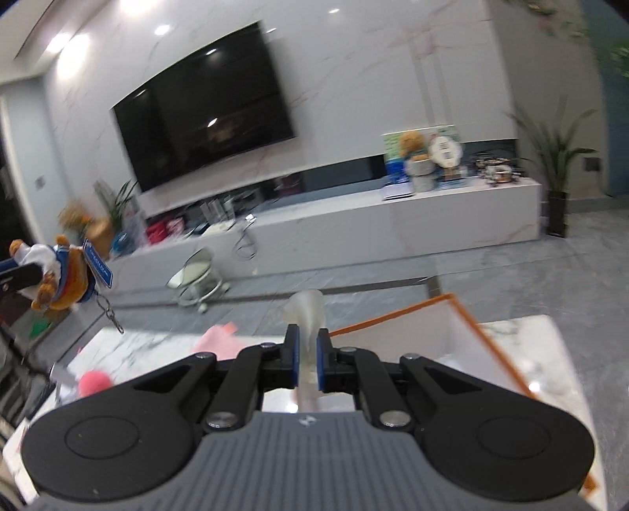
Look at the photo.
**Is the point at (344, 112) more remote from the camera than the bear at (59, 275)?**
yes

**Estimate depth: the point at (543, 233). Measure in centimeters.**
122.2 centimeters.

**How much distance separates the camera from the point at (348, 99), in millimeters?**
Estimated at 1346 millimeters.

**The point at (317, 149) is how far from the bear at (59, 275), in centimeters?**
Estimated: 150.4 centimeters.

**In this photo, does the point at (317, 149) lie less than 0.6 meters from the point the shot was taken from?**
no

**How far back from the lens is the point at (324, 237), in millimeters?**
The point at (324, 237) sits about 1492 millimeters away.

